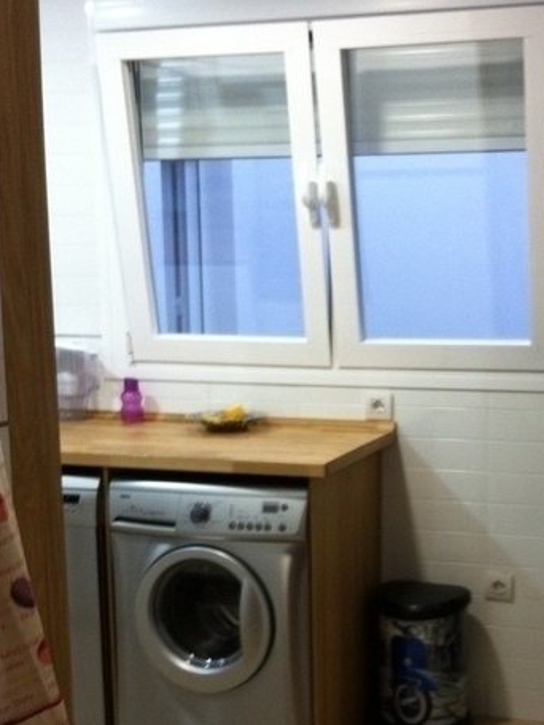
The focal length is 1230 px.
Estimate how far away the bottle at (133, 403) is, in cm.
392.9
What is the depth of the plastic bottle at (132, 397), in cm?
392.9
